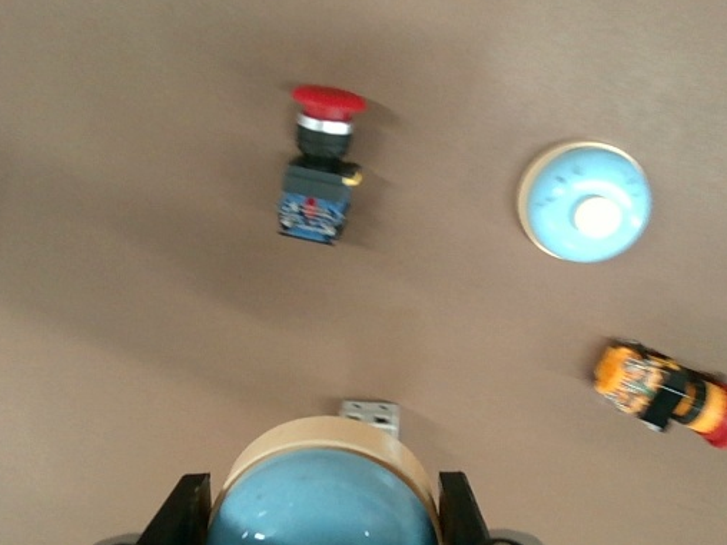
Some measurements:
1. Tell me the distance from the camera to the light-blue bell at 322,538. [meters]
0.123
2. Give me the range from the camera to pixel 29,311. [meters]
0.378
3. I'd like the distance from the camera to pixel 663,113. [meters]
0.284
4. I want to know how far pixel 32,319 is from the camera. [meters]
0.380
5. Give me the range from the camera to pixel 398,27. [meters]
0.287
